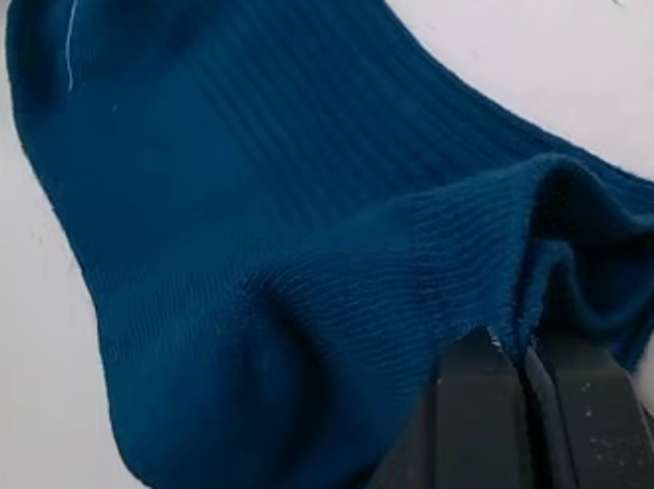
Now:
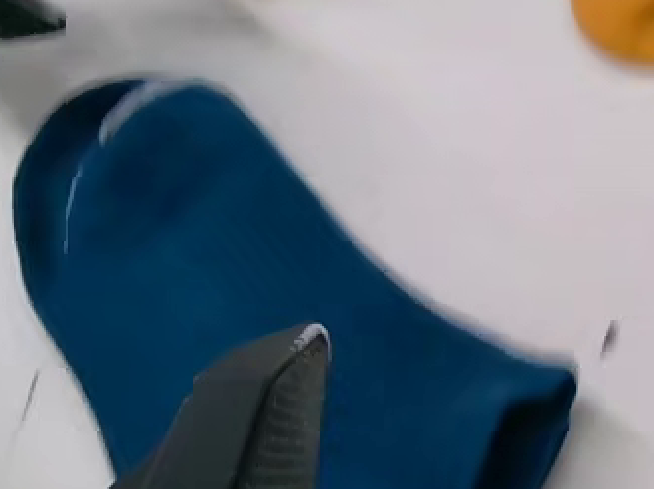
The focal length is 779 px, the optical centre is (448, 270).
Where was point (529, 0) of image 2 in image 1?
out of view
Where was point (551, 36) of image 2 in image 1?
out of view
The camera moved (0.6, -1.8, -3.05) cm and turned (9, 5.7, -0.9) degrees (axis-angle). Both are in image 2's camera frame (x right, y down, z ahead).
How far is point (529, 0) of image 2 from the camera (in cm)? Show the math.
Same point in image 1: out of view, so can't triangulate
Estimated depth ≈ 25.4 cm
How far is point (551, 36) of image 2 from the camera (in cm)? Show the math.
Same point in image 1: out of view, so can't triangulate
Estimated depth ≈ 24.2 cm
